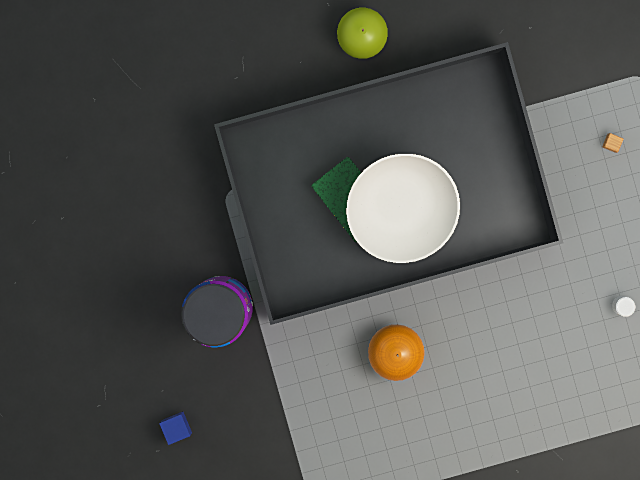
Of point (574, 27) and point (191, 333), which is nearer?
point (191, 333)

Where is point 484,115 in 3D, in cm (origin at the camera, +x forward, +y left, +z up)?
(201.8, -21.2, 16.1)

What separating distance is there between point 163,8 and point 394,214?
40.1cm

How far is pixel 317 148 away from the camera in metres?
2.019

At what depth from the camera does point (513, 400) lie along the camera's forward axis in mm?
2029

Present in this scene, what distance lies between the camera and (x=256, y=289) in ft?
6.649

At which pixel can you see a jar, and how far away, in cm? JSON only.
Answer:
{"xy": [216, 311], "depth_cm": 187.5}

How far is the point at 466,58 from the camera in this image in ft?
6.436

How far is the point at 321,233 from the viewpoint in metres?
2.022

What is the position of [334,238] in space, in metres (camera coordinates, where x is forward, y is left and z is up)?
(2.022, -0.019, 0.002)

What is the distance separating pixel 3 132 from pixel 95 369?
0.330m

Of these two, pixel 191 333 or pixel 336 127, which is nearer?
pixel 191 333

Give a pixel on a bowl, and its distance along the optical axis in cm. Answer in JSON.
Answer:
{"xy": [403, 208], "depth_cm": 199.0}

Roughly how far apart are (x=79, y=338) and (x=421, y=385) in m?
0.448

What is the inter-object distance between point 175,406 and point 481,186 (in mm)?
489

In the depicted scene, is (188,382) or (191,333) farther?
(188,382)

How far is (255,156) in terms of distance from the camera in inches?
79.52

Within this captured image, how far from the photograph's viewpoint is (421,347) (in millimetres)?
1979

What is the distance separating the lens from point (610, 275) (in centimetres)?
202.5
